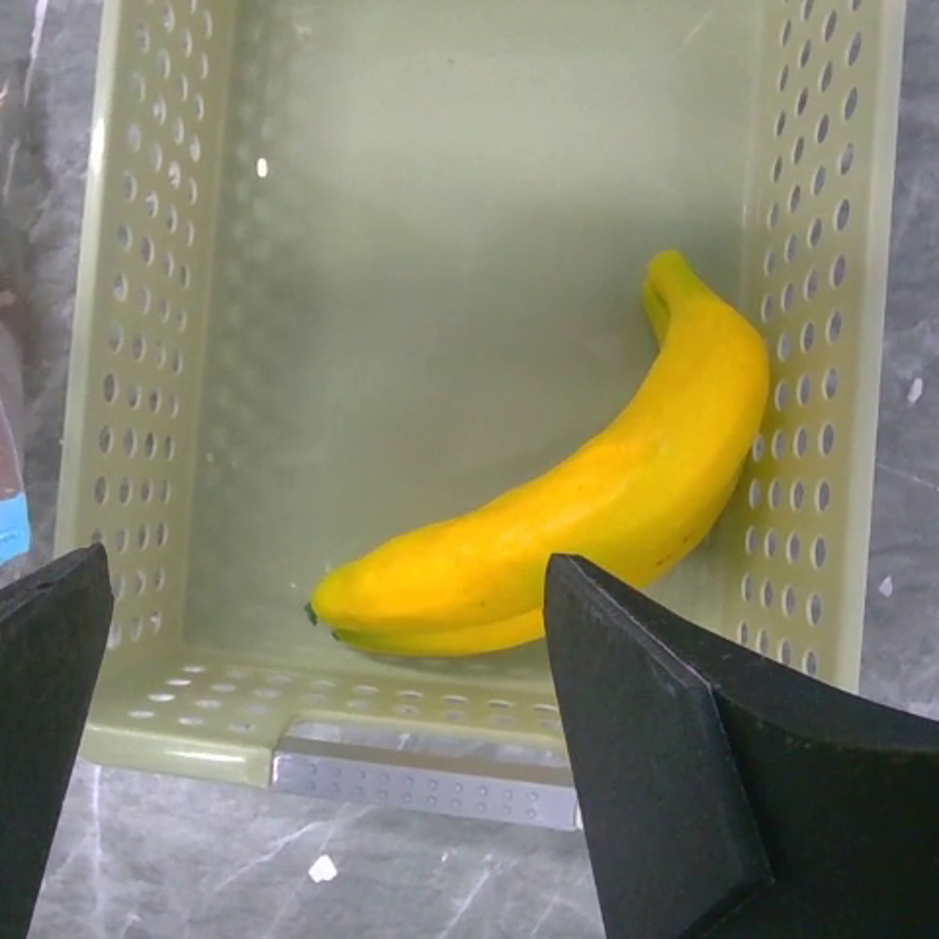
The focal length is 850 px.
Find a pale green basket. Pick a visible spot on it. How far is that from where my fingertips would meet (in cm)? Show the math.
Where the fingertips would meet: pixel (326, 572), depth ≈ 14.9 cm
Pale green basket: pixel (398, 175), depth ≈ 30.8 cm
Ahead = object depth - fingertip depth = 30.8 - 14.9 = 15.9 cm
Right of the fingertips ≈ 2.0 cm
Down from the fingertips ≈ -12.4 cm
Straight-line distance = √(ahead² + right² + down²) = √(15.9² + 2.0² + (-12.4)²) = 20.3 cm
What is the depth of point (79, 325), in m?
0.233
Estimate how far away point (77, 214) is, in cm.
32.4
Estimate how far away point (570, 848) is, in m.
0.294
